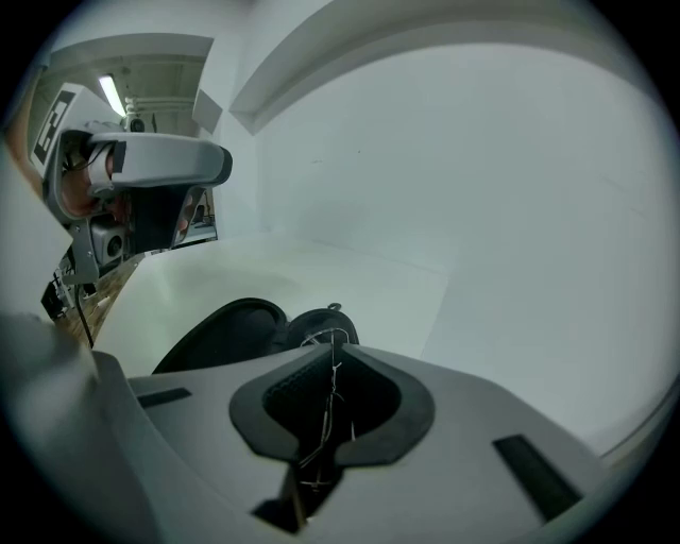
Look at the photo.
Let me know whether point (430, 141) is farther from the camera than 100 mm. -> yep
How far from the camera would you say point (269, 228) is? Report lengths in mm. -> It's about 826 mm away.
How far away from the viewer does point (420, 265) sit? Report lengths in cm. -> Its depth is about 37.1 cm.
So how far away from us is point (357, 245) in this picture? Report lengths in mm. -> That's 480 mm.
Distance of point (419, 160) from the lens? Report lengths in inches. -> 11.5 in.
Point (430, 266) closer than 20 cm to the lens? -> nope
